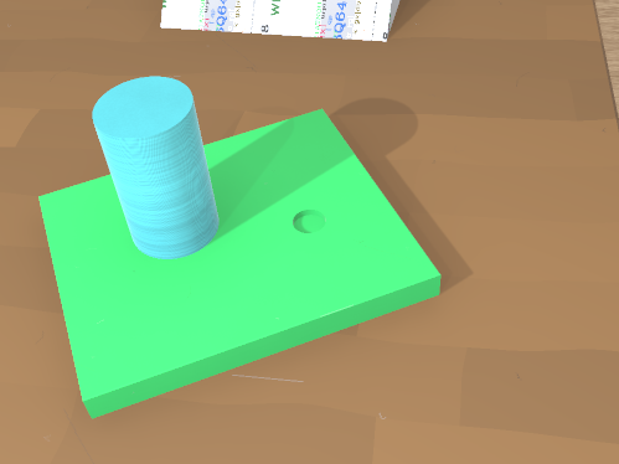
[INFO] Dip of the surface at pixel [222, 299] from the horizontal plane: 0°
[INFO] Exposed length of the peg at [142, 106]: 6.5 centimeters
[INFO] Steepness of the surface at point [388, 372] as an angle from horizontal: 0°
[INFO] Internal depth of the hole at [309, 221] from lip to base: 0.3 centimeters
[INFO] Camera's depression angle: 46°
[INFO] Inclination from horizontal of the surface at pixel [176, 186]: 90°
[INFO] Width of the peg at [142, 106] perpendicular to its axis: 3.8 centimeters
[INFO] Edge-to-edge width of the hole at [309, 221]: 1.4 centimeters
